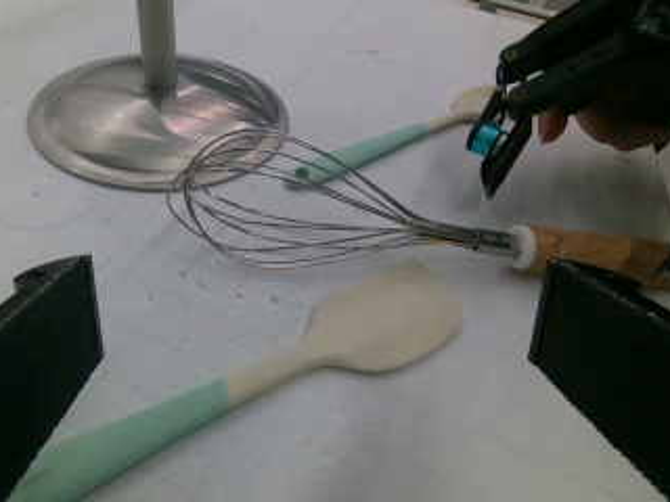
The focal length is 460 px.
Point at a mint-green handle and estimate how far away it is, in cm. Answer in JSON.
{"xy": [80, 463], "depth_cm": 13.4}
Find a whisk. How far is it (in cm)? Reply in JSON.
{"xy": [269, 235], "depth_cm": 21.2}
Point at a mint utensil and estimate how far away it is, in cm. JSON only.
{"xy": [382, 318], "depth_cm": 18.5}
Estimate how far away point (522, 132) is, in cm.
21.8
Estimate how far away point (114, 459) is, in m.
0.136
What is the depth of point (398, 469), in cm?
14.5
